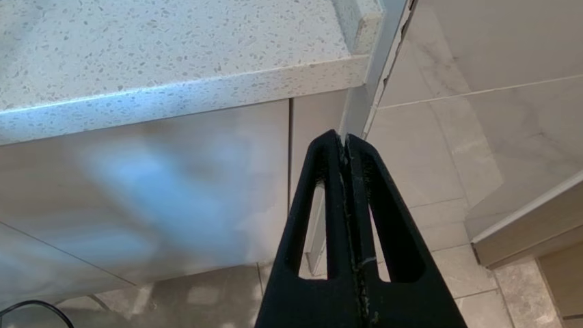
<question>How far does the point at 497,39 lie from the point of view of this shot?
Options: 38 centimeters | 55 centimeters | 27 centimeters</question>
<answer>27 centimeters</answer>
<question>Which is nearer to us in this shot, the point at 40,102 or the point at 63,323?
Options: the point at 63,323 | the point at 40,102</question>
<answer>the point at 40,102</answer>
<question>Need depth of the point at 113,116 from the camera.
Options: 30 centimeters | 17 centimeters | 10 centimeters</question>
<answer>30 centimeters</answer>
